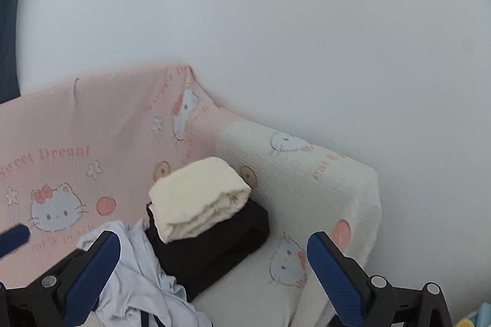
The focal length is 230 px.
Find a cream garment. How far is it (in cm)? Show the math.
Position in the image: (200, 196)
Edges: (154, 219), (240, 176)
Size in pixels = sqrt((240 - 154)^2 + (219 - 176)^2) = 96 px
Actual size ≈ 18.3 cm
Depth = focal length * actual size / size in pixels = 230 * 18.3 / 96 = 43.8 cm
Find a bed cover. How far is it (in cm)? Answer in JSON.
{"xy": [77, 152], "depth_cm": 62.4}
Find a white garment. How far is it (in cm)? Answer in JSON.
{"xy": [138, 287], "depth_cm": 36.4}
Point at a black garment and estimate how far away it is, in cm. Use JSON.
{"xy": [197, 262], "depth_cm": 40.0}
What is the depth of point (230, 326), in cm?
32.8
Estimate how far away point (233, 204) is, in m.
0.437
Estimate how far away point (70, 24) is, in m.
0.574
